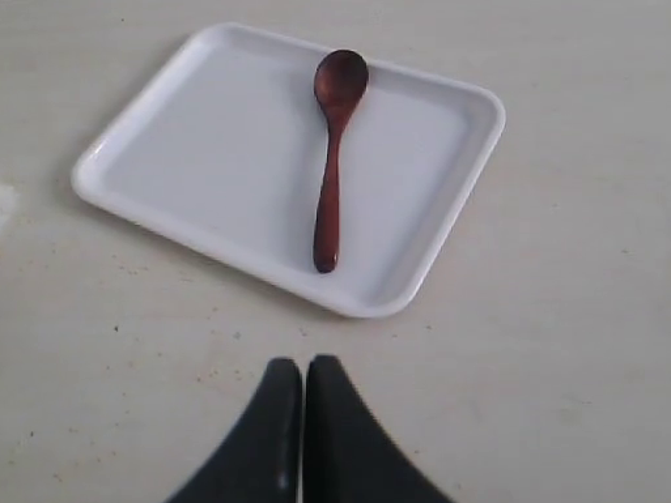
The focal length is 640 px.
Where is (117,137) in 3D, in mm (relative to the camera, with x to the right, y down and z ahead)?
(-162, -84, 469)

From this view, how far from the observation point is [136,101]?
48.2 cm

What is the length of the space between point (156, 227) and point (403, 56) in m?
0.227

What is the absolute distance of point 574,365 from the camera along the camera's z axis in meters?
0.348

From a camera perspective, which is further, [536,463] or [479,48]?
[479,48]

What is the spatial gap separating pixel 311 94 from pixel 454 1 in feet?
0.478

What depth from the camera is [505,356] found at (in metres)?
0.354

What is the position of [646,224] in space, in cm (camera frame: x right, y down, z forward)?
(18.2, -1.6, 38.8)

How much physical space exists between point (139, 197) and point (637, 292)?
31.7 cm

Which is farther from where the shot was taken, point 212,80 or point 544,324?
point 212,80

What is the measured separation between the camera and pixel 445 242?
15.61 inches

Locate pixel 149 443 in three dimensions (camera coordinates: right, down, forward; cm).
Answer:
(-10.0, 10.4, 34.9)

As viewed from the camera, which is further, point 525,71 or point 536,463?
point 525,71

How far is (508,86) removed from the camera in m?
0.460

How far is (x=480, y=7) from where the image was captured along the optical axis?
51.1 cm

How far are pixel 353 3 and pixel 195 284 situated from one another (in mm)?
282

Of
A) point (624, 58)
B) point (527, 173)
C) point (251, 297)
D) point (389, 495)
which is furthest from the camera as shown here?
point (624, 58)

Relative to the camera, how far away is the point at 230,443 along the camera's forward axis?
0.280ft

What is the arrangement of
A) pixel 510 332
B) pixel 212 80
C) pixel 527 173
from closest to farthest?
pixel 510 332 → pixel 527 173 → pixel 212 80

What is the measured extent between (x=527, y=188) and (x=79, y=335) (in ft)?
0.959

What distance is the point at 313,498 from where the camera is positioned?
0.092 meters

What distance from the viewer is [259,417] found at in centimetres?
9.2

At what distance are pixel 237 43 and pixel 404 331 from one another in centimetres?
28.5
